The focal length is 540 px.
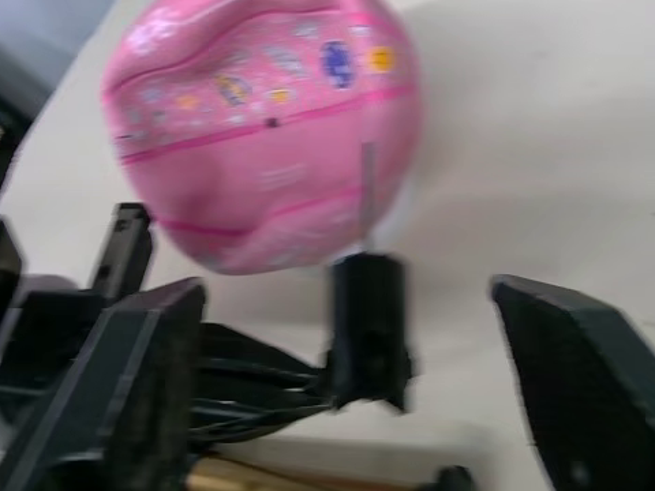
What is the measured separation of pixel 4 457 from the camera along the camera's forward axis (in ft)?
0.196

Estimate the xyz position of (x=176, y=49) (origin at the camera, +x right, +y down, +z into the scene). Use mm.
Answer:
(-77, -100, 272)

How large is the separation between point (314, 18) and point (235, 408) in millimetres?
191

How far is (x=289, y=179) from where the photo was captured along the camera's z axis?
286 mm

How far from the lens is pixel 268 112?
28.8cm

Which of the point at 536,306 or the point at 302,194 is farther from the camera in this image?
the point at 302,194

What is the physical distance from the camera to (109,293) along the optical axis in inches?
6.51

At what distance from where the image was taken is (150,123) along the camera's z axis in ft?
0.941

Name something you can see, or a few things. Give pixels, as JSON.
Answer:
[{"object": "needle", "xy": [366, 198]}]

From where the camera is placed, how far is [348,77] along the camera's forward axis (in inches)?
10.22

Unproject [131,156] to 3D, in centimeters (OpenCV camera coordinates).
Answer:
(-10.7, -4.9, 28.8)

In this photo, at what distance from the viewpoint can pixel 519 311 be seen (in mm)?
94

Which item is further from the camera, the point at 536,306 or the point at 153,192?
the point at 153,192

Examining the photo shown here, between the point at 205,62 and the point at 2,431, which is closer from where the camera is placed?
the point at 2,431

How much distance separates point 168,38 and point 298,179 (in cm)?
9.6

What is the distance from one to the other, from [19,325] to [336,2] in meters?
0.190

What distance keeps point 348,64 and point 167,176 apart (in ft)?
0.377

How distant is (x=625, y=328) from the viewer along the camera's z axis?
0.240 ft
